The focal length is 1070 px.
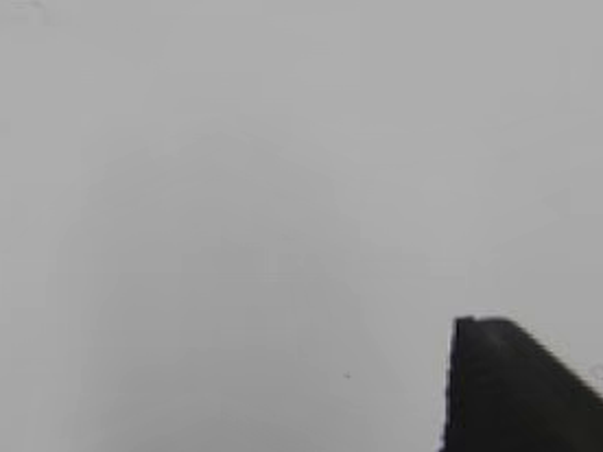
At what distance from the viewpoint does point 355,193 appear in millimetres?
433

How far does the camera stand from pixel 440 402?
1.265 ft

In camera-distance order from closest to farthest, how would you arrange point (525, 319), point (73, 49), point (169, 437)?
point (169, 437) < point (525, 319) < point (73, 49)

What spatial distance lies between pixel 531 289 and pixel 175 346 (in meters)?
0.14

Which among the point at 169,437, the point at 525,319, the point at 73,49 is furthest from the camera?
the point at 73,49

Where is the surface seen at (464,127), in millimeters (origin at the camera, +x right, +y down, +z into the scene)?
(69, -42, 459)

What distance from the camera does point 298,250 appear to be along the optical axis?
0.41 meters

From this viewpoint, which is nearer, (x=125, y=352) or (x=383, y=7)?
(x=125, y=352)

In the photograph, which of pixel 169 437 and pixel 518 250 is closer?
pixel 169 437

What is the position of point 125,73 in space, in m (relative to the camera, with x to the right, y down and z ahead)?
(-0.075, -0.065, 0.452)

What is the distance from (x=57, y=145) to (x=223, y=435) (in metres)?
0.14

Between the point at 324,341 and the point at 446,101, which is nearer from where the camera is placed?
the point at 324,341

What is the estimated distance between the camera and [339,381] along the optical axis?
1.264 feet

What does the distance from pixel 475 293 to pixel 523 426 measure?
0.32 meters

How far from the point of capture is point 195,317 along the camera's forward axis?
39.1cm

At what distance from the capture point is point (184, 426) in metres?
0.37

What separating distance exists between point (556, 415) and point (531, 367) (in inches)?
0.40

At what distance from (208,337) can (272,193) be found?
70 millimetres

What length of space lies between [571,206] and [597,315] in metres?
0.05

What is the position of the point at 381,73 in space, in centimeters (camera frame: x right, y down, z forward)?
(3.5, -6.7, 47.1)

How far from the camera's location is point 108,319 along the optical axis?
1.266ft

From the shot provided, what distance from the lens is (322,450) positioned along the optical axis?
37.0 centimetres

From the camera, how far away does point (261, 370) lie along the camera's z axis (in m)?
0.38
